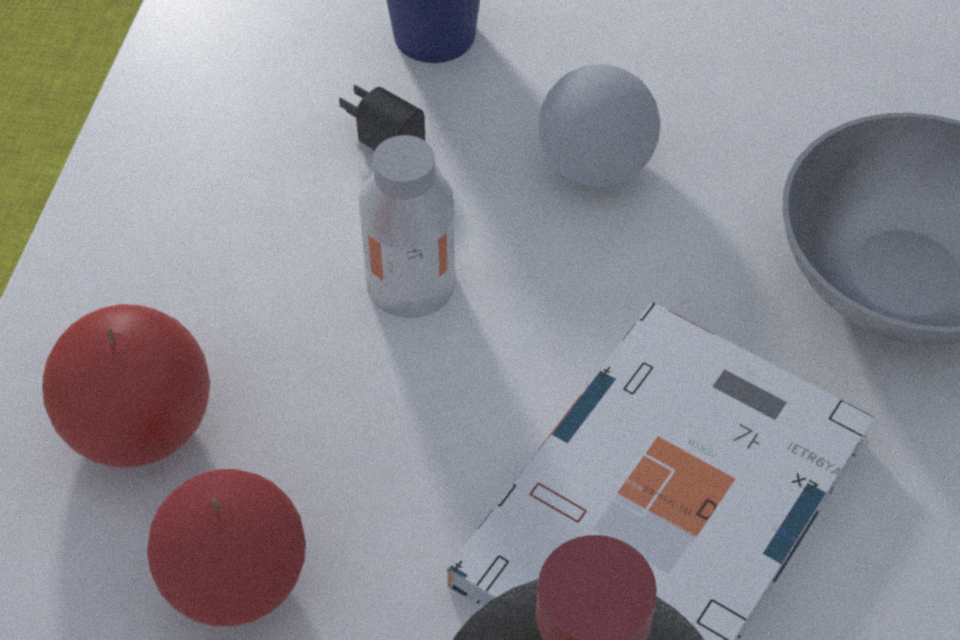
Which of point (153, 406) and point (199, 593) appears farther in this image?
point (153, 406)

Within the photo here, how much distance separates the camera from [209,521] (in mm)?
693

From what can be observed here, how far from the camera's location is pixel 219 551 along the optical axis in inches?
27.09

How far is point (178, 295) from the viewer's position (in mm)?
847

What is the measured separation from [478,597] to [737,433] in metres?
0.15

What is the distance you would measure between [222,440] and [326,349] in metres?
0.07

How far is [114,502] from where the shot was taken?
2.536 feet

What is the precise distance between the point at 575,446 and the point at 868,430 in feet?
0.49

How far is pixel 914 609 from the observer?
2.425 feet

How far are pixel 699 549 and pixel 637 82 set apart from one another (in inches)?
10.36

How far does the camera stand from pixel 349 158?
905mm

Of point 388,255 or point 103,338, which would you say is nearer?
point 103,338

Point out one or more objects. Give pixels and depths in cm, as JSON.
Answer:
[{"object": "bottle", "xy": [407, 230], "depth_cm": 78.2}, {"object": "book", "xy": [675, 474], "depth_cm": 75.9}]

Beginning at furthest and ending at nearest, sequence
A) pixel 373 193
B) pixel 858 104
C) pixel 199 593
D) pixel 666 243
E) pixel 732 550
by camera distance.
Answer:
pixel 858 104 > pixel 666 243 > pixel 373 193 > pixel 732 550 > pixel 199 593

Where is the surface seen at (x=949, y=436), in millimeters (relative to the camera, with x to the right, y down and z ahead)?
(234, 58, 795)

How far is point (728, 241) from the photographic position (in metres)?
0.87

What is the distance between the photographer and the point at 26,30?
2.29 meters

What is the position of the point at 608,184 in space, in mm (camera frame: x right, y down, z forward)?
(70, -74, 869)
